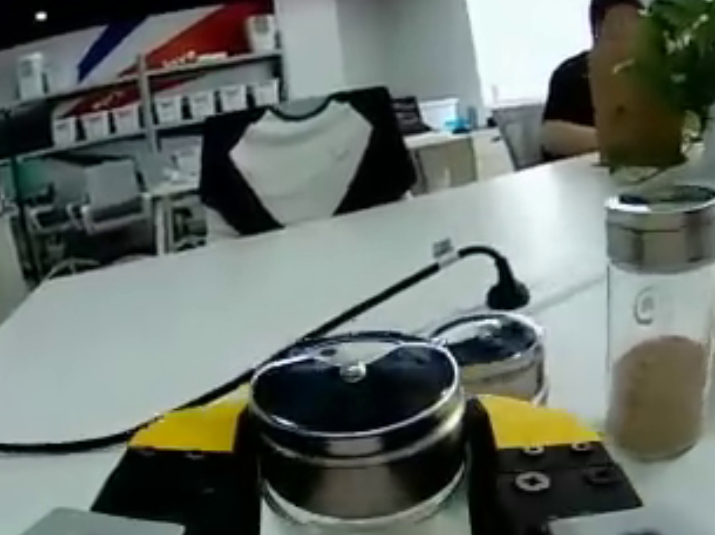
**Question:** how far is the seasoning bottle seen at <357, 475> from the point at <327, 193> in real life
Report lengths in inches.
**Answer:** approx. 38.5 in

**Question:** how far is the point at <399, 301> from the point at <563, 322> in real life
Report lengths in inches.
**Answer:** approx. 6.5 in

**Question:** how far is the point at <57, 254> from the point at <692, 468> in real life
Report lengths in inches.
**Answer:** approx. 179.2 in

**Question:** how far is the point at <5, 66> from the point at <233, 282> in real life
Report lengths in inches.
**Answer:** approx. 201.6 in

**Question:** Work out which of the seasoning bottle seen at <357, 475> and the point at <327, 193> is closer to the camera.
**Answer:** the seasoning bottle seen at <357, 475>

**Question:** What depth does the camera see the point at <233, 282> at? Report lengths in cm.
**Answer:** approx. 63.9 cm

